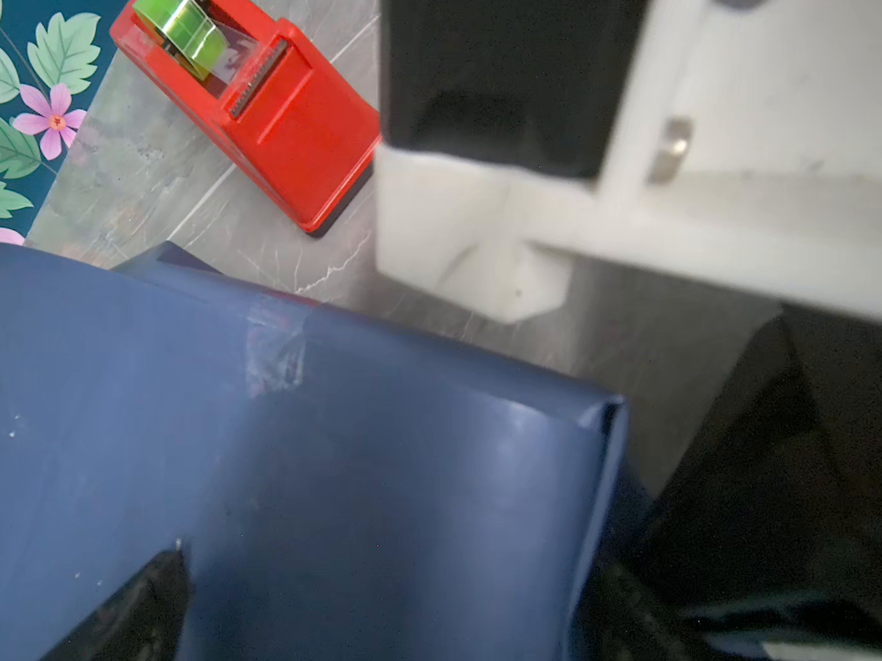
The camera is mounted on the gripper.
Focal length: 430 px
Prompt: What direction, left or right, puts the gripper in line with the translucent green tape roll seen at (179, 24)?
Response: Left

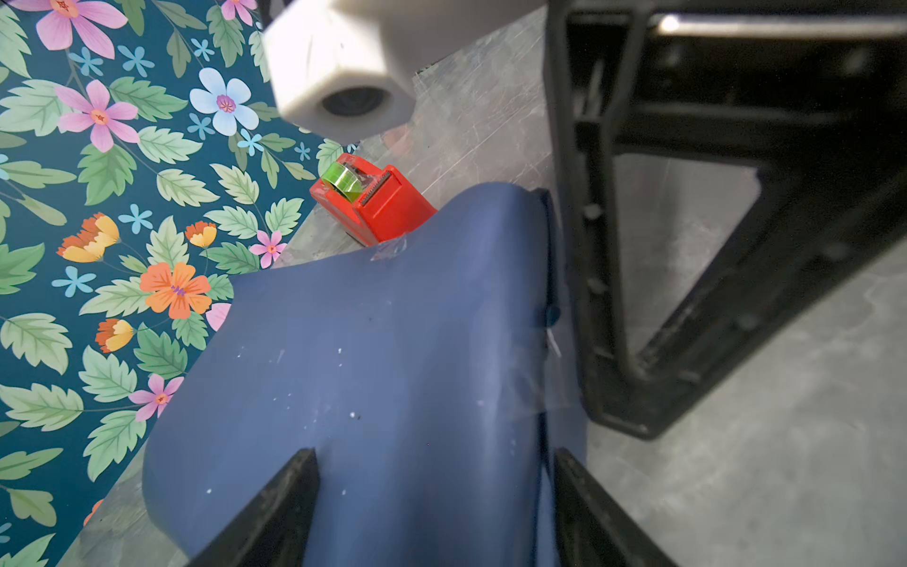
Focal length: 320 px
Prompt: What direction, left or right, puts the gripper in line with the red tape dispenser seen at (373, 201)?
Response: Left

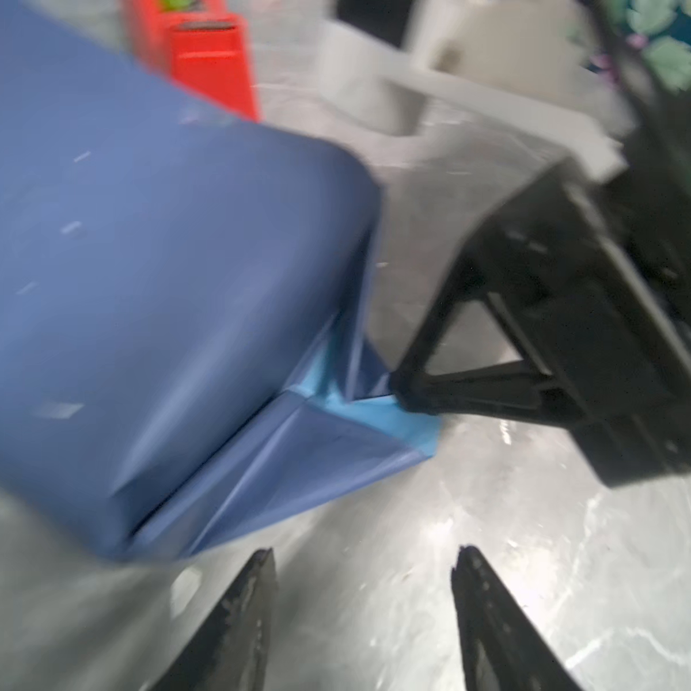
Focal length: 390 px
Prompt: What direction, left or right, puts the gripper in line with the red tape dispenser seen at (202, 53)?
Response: Left

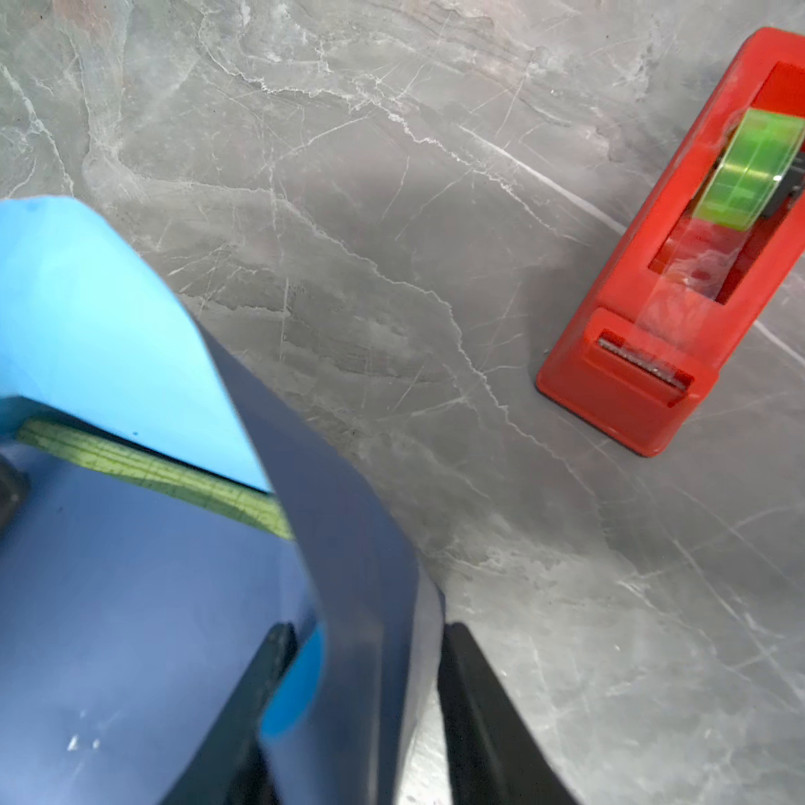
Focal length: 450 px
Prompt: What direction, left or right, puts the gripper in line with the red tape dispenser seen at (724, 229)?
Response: Right

